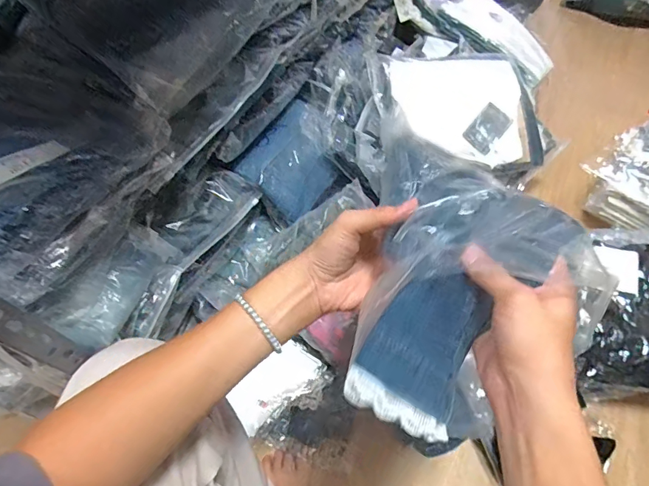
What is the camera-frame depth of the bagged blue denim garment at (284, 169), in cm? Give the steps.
Edges: (306, 103), (237, 173)
Real size across the view: about 16.8 cm
Size in the image = sqrt((306 - 237)^2 + (173 - 103)^2) = 98 px
Focal length: about 420 px
Depth = focal length * real size / size in the image = 420 * 16.8 / 98 = 72.0 cm
